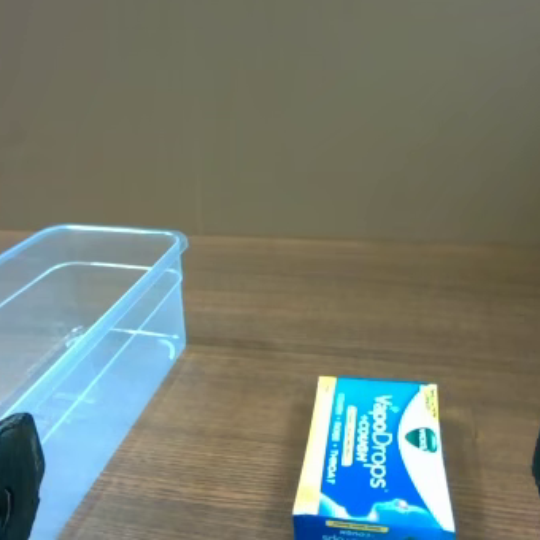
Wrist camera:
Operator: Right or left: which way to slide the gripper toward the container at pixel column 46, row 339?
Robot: Left
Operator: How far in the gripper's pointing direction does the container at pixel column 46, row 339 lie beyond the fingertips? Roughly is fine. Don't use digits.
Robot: Twenty-nine centimetres
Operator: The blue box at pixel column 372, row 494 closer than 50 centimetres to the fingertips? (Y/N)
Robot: Y
